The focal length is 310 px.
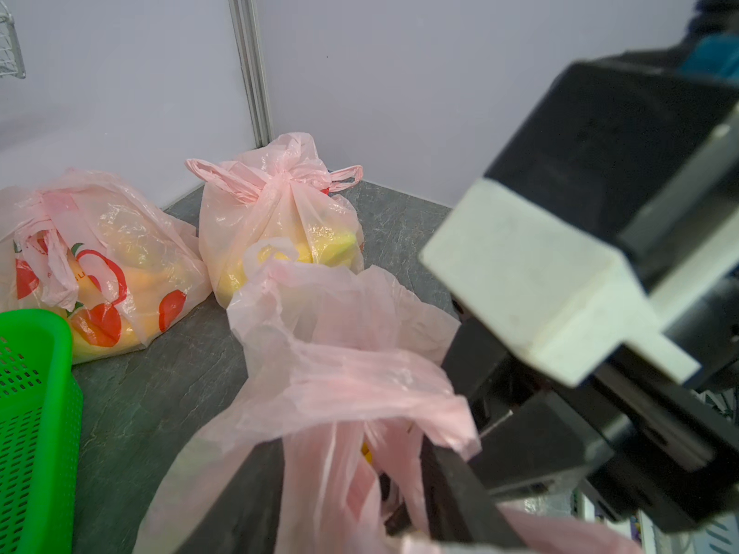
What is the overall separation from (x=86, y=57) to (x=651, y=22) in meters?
0.786

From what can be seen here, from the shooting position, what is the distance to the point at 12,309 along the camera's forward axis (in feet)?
0.974

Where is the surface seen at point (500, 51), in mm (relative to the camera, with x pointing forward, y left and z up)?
(507, -206, 335)

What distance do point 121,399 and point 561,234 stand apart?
44.1cm

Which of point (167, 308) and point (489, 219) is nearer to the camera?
point (489, 219)

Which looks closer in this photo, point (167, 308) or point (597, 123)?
point (597, 123)

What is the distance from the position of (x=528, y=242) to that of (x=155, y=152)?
685 mm

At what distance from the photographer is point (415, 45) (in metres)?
0.545

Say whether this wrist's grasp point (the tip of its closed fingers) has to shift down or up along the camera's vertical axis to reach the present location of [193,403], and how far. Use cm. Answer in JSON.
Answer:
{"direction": "down", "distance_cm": 8.4}

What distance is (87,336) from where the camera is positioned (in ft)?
1.026

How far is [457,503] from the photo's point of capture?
2.71 inches

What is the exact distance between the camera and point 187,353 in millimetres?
375

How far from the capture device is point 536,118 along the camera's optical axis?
0.227 feet

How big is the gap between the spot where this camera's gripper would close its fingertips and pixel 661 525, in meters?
0.092

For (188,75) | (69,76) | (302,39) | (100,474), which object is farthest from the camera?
(302,39)

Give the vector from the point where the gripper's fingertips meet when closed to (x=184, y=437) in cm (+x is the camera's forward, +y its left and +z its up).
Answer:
(22.0, 18.9, -11.0)

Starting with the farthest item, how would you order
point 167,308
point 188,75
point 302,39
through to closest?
point 302,39, point 188,75, point 167,308

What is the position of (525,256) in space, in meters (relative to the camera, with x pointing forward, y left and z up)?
(0.063, -0.030, 0.004)

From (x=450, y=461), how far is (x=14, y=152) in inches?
24.16

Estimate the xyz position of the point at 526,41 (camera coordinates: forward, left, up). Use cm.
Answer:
(49.0, -23.7, 33.8)

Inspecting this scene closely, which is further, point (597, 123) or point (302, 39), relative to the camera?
point (302, 39)

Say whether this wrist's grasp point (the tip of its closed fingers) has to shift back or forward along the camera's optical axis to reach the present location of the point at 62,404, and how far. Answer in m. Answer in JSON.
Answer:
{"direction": "forward", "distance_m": 0.143}

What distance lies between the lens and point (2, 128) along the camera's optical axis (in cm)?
36.1

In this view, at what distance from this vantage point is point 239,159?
0.378m

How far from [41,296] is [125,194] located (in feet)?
0.433

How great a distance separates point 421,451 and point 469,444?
1.6cm

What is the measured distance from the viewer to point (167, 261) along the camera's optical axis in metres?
0.377
